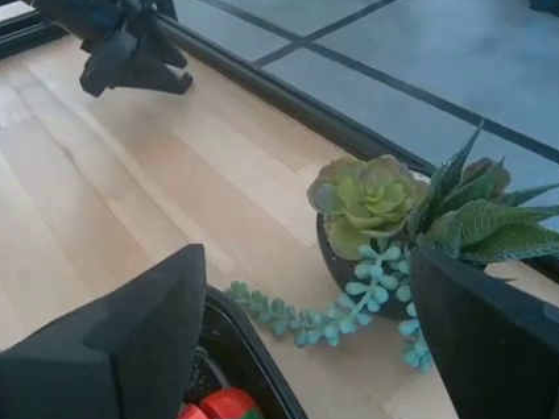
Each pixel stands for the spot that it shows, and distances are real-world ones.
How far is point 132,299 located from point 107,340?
13mm

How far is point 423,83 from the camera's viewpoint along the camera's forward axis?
1.907 m

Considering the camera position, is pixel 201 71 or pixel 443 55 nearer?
pixel 201 71

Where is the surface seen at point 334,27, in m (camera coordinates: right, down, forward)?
(0.297, -0.995, 2.319)

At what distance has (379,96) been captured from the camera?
6.101 ft

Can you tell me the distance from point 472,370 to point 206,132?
1.220 feet

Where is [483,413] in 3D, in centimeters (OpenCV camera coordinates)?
(3.7, 3.7, 7.8)

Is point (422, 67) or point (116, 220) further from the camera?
point (422, 67)

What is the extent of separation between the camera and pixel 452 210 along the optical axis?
22.4 centimetres

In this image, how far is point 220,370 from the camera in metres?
0.251

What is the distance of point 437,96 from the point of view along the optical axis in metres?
1.832

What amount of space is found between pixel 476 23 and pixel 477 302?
8.466 ft

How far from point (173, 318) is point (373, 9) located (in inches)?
104.87

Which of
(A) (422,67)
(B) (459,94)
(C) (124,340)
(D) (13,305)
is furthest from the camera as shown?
(A) (422,67)

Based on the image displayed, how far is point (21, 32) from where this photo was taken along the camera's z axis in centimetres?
56.6

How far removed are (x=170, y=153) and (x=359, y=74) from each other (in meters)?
1.752

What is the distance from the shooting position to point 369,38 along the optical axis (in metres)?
2.197

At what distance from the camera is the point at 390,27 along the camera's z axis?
7.439 ft

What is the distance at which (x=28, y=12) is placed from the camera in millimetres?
604

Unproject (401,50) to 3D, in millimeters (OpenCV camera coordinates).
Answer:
(602, -785, 2109)

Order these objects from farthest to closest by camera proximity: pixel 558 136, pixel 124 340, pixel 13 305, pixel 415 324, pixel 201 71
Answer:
pixel 558 136 → pixel 201 71 → pixel 13 305 → pixel 415 324 → pixel 124 340

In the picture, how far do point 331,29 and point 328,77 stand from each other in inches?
18.51

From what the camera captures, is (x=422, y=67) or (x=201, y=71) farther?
(x=422, y=67)
